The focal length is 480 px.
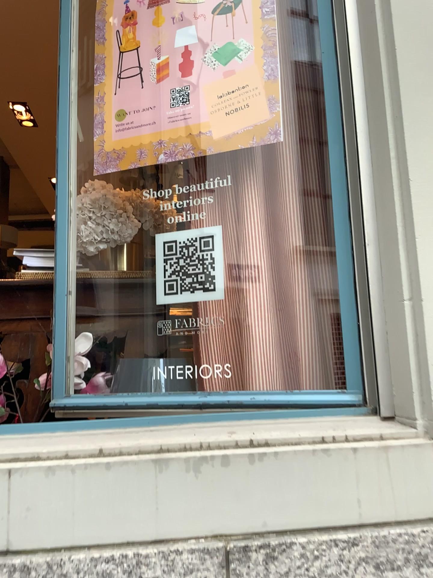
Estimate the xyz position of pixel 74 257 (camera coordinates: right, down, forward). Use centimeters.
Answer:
(-49, -9, 166)

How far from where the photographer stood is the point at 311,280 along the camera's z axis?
56.7 inches

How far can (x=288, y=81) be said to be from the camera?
1.55 m

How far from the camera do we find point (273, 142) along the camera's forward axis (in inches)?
56.9

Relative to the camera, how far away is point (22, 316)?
168 centimetres

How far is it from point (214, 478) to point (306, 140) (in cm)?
111

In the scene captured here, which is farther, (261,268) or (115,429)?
(261,268)

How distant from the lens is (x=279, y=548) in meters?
0.83

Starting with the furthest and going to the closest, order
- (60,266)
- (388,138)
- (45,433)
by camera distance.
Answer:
(60,266) → (388,138) → (45,433)

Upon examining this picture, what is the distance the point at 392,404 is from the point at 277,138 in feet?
2.73

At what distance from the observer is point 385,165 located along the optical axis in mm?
1058

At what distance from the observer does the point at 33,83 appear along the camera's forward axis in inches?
154

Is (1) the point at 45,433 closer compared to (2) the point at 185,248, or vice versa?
(1) the point at 45,433

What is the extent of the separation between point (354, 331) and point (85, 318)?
969 mm

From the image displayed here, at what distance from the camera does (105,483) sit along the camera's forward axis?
33.3 inches

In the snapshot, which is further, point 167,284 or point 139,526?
point 167,284

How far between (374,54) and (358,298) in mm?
558

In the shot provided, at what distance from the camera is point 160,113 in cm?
146

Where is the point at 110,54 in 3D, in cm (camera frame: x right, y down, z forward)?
(-34, -73, 155)

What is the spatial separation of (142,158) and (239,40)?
1.45 ft

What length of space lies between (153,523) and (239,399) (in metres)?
0.39

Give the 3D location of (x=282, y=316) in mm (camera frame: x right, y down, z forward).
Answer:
(196, 98, 1423)

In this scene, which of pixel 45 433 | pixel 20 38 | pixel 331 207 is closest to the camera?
pixel 45 433
